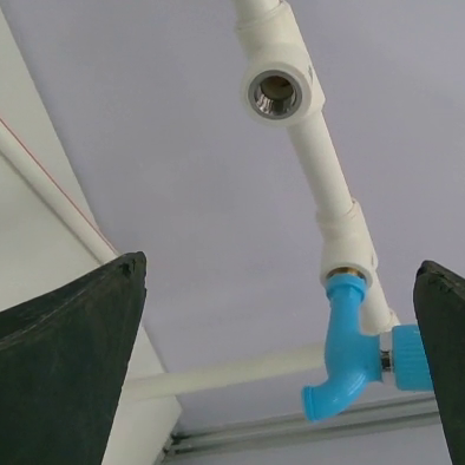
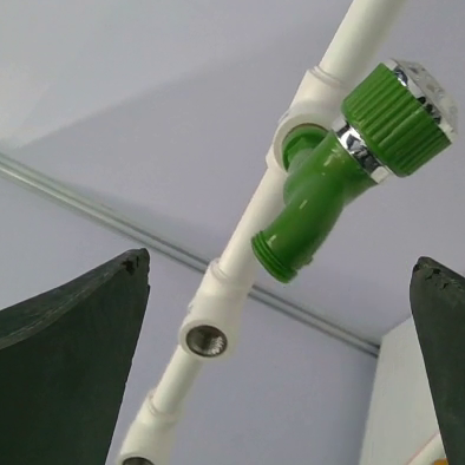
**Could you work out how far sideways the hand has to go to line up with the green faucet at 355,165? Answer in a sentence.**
The off-center distance of the green faucet at 355,165 from the gripper centerline is 2.9 cm right.

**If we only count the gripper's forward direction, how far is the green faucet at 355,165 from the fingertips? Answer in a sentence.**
Measured along the approach axis, the fingertips are short of the green faucet at 355,165 by 4.2 cm.

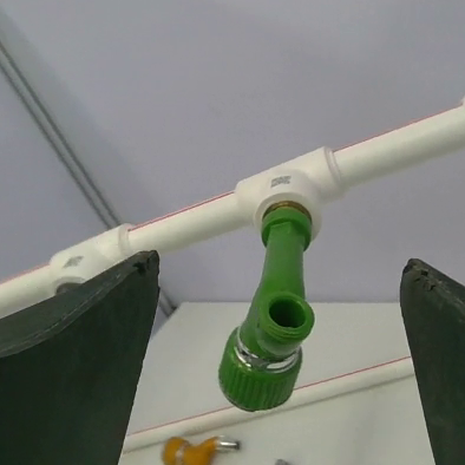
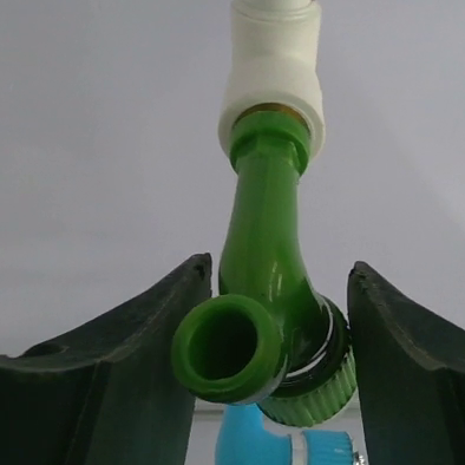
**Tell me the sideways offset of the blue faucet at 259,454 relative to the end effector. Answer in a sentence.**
With respect to the gripper tips, the lateral displacement of the blue faucet at 259,454 is 0.9 cm left.

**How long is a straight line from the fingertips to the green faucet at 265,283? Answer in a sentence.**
The Euclidean distance from the gripper fingertips to the green faucet at 265,283 is 3.2 cm.

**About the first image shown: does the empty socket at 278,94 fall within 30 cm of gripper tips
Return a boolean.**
true

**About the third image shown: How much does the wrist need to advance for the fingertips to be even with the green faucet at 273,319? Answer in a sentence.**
Projected onto the approach axis, the distance from the fingertips to the green faucet at 273,319 comes to 0.7 cm.

